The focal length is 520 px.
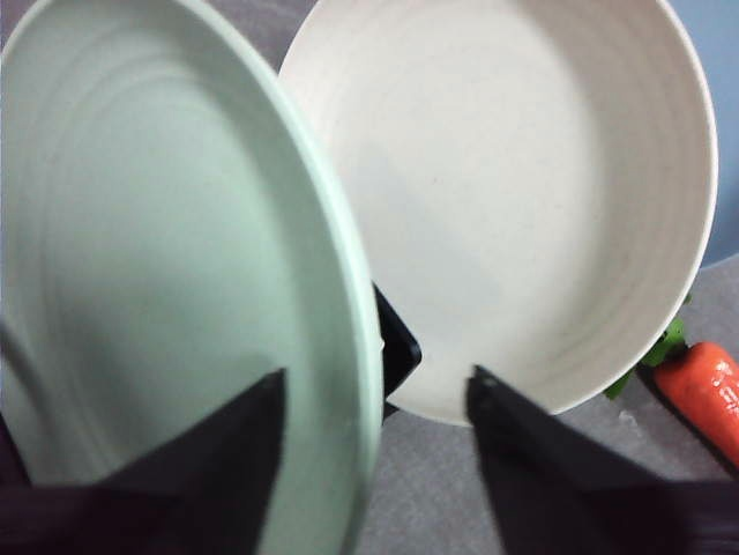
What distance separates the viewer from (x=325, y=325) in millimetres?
128

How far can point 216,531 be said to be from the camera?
90 mm

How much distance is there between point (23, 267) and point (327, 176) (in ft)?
0.496

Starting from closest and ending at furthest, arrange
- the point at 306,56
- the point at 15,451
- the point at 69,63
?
1. the point at 69,63
2. the point at 15,451
3. the point at 306,56

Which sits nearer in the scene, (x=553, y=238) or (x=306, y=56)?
(x=553, y=238)

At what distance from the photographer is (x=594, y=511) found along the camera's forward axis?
74 mm

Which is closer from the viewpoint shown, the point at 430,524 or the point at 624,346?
the point at 624,346

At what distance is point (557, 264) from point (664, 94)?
2.72 inches

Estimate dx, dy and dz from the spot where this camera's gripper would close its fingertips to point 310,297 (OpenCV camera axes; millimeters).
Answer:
(-17, -22, 0)

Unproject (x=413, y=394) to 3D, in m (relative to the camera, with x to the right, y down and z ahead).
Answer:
(0.016, 0.053, 0.237)

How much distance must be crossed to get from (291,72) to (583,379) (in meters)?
0.186

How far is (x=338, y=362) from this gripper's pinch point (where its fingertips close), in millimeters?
15

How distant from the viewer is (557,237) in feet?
0.676

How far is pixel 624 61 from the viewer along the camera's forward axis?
0.173 m

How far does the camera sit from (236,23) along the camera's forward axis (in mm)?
393

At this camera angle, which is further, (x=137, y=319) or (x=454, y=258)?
(x=454, y=258)

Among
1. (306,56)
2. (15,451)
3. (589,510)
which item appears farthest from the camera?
(306,56)

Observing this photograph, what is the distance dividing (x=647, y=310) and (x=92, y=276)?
19.1 centimetres

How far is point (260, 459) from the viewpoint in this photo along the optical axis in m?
0.110

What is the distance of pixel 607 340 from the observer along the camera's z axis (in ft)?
0.611

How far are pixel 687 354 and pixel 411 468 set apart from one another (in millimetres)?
167

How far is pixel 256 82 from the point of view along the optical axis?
0.121m

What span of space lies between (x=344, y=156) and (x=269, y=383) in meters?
0.160

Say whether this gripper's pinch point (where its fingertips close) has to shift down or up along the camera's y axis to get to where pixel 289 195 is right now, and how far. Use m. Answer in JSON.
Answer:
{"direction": "up", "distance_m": 0.047}

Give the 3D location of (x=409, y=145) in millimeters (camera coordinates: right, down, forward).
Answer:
(14, -61, 240)

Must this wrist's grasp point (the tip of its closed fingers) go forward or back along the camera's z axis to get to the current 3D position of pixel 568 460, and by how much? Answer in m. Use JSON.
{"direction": "back", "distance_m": 0.047}

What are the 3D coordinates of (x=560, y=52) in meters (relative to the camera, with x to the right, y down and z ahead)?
(0.067, -0.083, 0.194)
